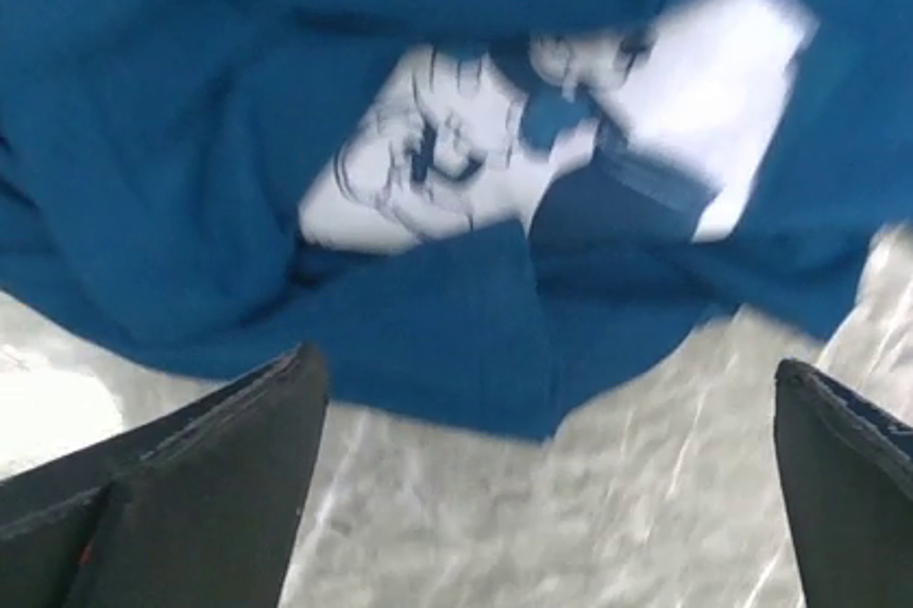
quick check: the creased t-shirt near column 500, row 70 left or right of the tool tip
Left.

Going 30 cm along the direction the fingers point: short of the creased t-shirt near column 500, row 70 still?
No.

